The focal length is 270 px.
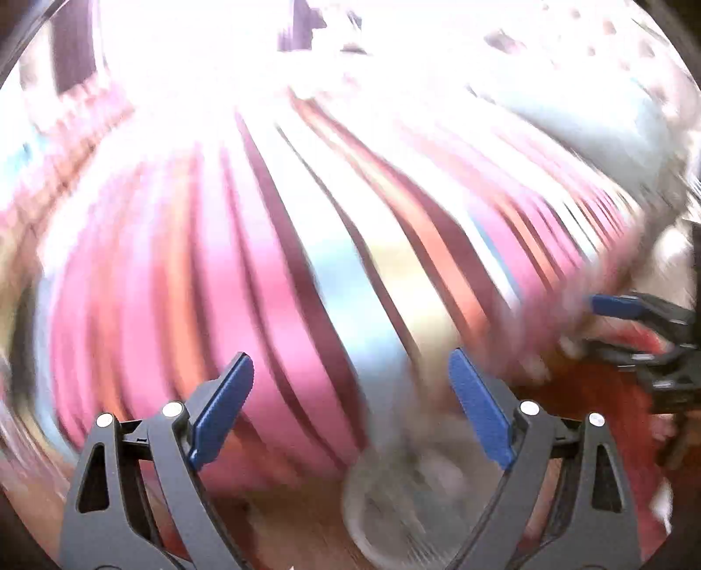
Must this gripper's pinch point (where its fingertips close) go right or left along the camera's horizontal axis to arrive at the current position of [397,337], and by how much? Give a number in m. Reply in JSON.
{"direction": "right", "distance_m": 0.026}

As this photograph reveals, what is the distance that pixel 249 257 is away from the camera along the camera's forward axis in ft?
0.52

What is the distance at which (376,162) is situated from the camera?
9.06 inches

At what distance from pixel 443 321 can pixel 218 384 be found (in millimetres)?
122

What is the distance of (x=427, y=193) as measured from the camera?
20.5 cm

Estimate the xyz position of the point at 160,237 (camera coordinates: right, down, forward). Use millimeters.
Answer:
(-142, -36, 163)

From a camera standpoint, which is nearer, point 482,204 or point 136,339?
point 136,339

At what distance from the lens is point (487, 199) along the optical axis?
0.690ft

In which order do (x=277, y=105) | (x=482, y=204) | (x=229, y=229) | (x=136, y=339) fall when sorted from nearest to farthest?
(x=136, y=339) < (x=229, y=229) < (x=482, y=204) < (x=277, y=105)

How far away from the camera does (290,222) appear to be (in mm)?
174

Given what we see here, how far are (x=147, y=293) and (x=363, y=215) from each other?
6.11 inches

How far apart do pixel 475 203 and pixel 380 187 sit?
0.08 m

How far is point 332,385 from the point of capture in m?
0.13

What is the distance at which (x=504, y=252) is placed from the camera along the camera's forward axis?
18.1 centimetres

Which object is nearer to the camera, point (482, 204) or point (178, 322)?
point (178, 322)

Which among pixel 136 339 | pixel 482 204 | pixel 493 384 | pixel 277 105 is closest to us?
pixel 493 384

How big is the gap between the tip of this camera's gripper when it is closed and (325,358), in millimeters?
12

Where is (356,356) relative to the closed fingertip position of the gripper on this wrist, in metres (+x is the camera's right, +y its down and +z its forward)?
(0.004, 0.001, 0.006)

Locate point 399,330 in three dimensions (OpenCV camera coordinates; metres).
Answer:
(0.027, 0.024, 0.144)

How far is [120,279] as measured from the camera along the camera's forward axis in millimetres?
139

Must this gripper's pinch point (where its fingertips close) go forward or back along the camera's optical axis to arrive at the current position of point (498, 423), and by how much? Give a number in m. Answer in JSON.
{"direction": "back", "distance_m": 0.064}

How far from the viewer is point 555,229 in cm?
20.9

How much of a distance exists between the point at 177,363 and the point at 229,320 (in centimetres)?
3.9

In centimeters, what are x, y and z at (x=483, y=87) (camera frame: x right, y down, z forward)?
(38.4, -57.3, 54.5)

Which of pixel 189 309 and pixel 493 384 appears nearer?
pixel 493 384

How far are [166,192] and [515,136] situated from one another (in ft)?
1.74

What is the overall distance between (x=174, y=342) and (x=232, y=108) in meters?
0.41
